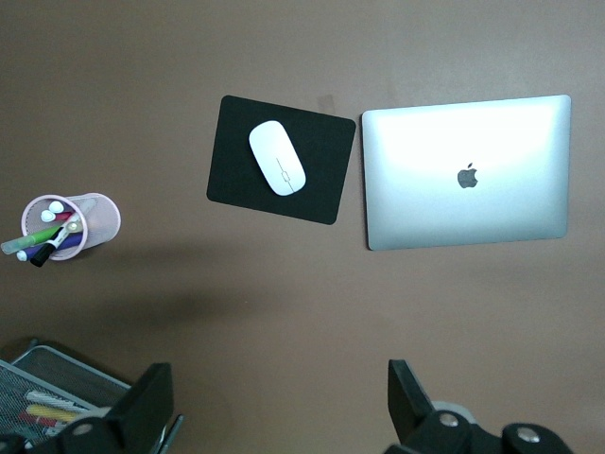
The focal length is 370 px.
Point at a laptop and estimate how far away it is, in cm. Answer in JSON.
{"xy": [471, 172], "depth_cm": 54.4}
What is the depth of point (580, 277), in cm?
57.0
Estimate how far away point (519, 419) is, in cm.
61.2
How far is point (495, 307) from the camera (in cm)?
58.3
